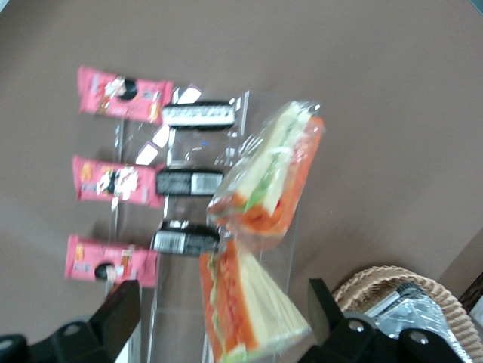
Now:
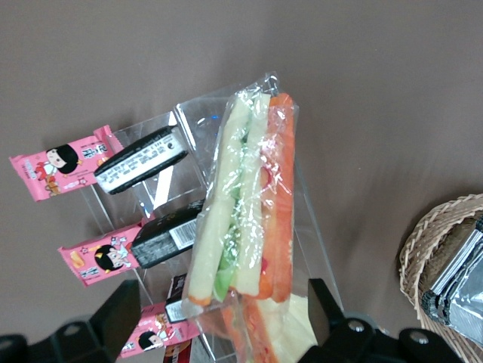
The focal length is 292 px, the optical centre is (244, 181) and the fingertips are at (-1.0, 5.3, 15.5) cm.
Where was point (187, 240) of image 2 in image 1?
[201, 188]
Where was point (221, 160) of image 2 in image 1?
[272, 133]
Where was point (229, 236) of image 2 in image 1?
[266, 175]
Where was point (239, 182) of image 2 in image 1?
[280, 150]
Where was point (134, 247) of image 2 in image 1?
[159, 176]
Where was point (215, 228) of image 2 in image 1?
[260, 165]
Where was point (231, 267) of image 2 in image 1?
[262, 191]
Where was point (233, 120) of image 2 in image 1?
[285, 116]
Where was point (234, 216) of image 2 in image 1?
[272, 166]
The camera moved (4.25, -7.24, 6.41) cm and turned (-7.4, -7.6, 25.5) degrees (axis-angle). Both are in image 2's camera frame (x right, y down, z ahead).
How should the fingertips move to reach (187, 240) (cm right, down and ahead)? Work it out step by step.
In image 1: (201, 188)
Lens distortion: small
Corrected for the turn = (201, 188) rotated by (7.4, 7.6, -25.5) degrees = (238, 161)
Parallax in y = 161 - 240 = -79 px
Pixels from centre = 161 - 181 = -20 px
Depth = (focal length * move down - pixels from centre * move ahead) / parallax = (292 * (-7.24) - (-20) * 6.41) / (-79) = (-2114.08 - (-128.2)) / (-79) = -1985.88 / (-79) = 25.1 cm
Right of the camera = (x - centre x) * depth / focal length = (187 - 244) * 25.1 / 292 = -4.9 cm
Down from the camera = (y - centre y) * depth / focal length = (240 - 181) * 25.1 / 292 = 5.1 cm
From the fingertips = (right, down, depth) - fingertips = (-4.9, 5.1, 25.1) - (-1.0, 5.3, 15.5) = (-3.9, -0.2, 9.6) cm
Would the fingertips close on that exact spot? no
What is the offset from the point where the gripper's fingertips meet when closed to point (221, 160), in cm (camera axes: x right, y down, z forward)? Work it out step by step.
In image 1: (272, 133)
Lens distortion: small
Corrected for the turn = (272, 133) rotated by (7.4, 7.6, -25.5) degrees = (279, 77)
Parallax in y = 77 - 160 = -83 px
Pixels from centre = 77 - 181 = -104 px
Depth = (focal length * move down - pixels from centre * move ahead) / parallax = (292 * (-7.24) - (-104) * 6.41) / (-83) = (-2114.08 - (-666.64)) / (-83) = -1447.44 / (-83) = 17.4 cm
Right of the camera = (x - centre x) * depth / focal length = (221 - 244) * 17.4 / 292 = -1.4 cm
Down from the camera = (y - centre y) * depth / focal length = (160 - 181) * 17.4 / 292 = -1.3 cm
From the fingertips = (right, down, depth) - fingertips = (-1.4, -1.3, 17.4) - (-1.0, 5.3, 15.5) = (-0.4, -6.6, 1.9) cm
Would the fingertips close on that exact spot? no
